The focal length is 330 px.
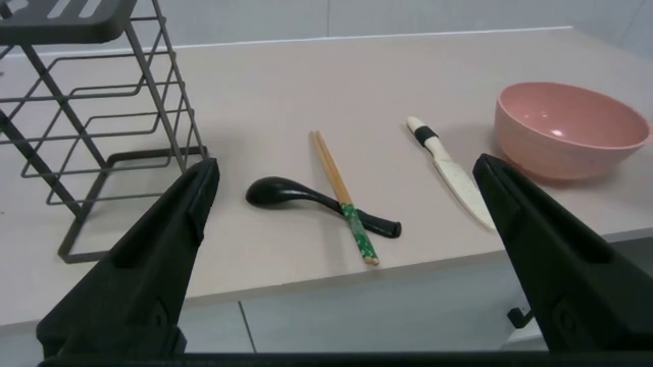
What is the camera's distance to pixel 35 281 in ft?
0.97

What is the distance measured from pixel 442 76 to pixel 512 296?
390 millimetres

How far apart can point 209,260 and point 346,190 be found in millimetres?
162

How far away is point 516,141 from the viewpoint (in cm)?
36.4

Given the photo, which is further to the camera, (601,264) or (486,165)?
(486,165)

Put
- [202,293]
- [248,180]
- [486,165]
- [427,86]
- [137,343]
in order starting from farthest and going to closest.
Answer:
[427,86] → [248,180] → [202,293] → [486,165] → [137,343]

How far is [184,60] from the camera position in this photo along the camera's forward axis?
26.17 inches

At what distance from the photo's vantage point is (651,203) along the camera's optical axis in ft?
1.20

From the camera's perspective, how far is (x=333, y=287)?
0.30 meters

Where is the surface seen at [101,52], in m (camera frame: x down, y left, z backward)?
(-0.282, 0.459, -0.692)

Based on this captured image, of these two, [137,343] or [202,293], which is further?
[202,293]

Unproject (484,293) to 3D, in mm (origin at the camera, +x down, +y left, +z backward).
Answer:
(123, -189, -392)

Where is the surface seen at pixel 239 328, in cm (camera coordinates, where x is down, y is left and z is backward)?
(14.6, 8.8, -34.9)

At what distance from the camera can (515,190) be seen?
0.10 metres

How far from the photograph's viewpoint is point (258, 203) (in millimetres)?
351

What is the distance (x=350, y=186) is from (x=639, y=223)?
0.990ft

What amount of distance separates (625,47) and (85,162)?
1.29 meters

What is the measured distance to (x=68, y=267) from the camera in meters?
0.31

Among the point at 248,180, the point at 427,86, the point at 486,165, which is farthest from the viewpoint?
the point at 427,86

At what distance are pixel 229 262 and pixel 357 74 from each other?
1.443 ft

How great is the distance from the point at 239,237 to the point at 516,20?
86.5 cm

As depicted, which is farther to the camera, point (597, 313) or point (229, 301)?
point (229, 301)

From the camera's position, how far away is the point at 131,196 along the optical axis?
362mm
